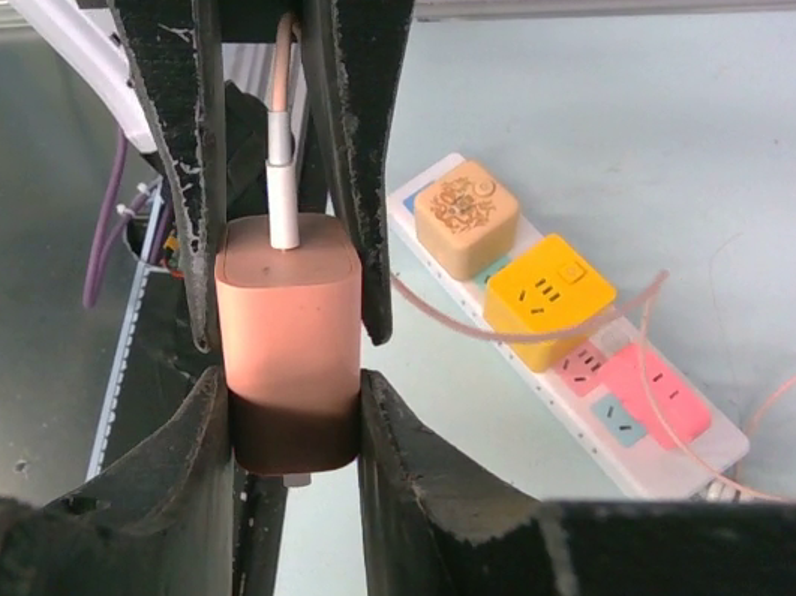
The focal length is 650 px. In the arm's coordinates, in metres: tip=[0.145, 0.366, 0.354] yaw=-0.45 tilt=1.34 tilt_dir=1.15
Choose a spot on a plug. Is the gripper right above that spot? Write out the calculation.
Plug: at (287, 289)
Going straight down, the gripper lands at: (301, 380)
Gap right in the image: about 0.003 m
Gap up in the image: about 0.003 m
Image right, in the arm's axes = (cos(yaw), sin(yaw)) = (cos(-0.45), sin(-0.45)) = (0.900, -0.435)
Image up, in the arm's axes = (-sin(yaw), cos(yaw)) = (0.435, 0.900)
Move = gap right * image right + gap up * image up = 0.003 * (0.900, -0.435) + 0.003 * (0.435, 0.900) = (0.004, 0.001) m
Goal = tip + move = (0.145, 0.366) + (0.004, 0.001) = (0.149, 0.367) m
Distance to move = sqrt(0.004^2 + 0.001^2) = 0.004 m
Lined up (within 0.02 m)? 0.004 < 0.02, so yes
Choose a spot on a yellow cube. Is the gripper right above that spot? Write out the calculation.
Yellow cube: at (547, 289)
Going straight down, the gripper lands at: (301, 380)
Gap right in the image: about 0.121 m
Gap up in the image: about 0.138 m
Image right, in the arm's axes = (cos(yaw), sin(yaw)) = (cos(-0.45), sin(-0.45)) = (0.900, -0.435)
Image up, in the arm's axes = (-sin(yaw), cos(yaw)) = (0.435, 0.900)
Move = gap right * image right + gap up * image up = 0.121 * (0.900, -0.435) + 0.138 * (0.435, 0.900) = (0.169, 0.072) m
Goal = tip + move = (0.145, 0.366) + (0.169, 0.072) = (0.314, 0.438) m
Distance to move = sqrt(0.169^2 + 0.072^2) = 0.184 m
Lined up (within 0.02 m)? 0.184 >= 0.02, so no
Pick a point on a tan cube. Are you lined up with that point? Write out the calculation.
Tan cube: at (463, 207)
Going straight down, the gripper lands at: (301, 380)
Gap right in the image: about 0.075 m
Gap up in the image: about 0.204 m
Image right, in the arm's axes = (cos(yaw), sin(yaw)) = (cos(-0.45), sin(-0.45)) = (0.900, -0.435)
Image up, in the arm's axes = (-sin(yaw), cos(yaw)) = (0.435, 0.900)
Move = gap right * image right + gap up * image up = 0.075 * (0.900, -0.435) + 0.204 * (0.435, 0.900) = (0.156, 0.151) m
Goal = tip + move = (0.145, 0.366) + (0.156, 0.151) = (0.301, 0.517) m
Distance to move = sqrt(0.156^2 + 0.151^2) = 0.217 m
Lined up (within 0.02 m)? 0.217 >= 0.02, so no
